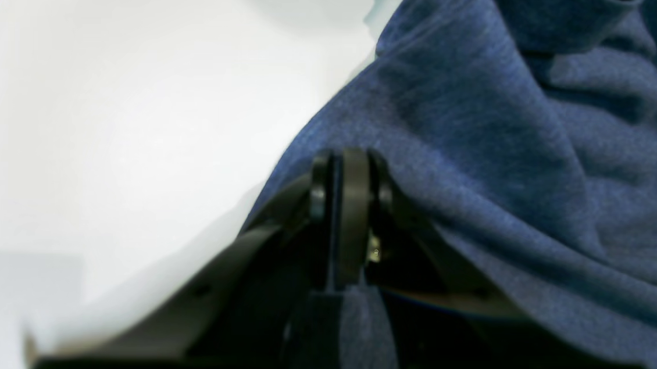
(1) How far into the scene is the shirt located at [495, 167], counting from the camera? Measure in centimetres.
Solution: Approximately 14.3 cm.
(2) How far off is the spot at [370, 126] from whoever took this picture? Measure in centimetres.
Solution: Its depth is about 14.1 cm.
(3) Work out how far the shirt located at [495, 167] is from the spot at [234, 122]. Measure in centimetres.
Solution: Estimated: 12.5 cm.
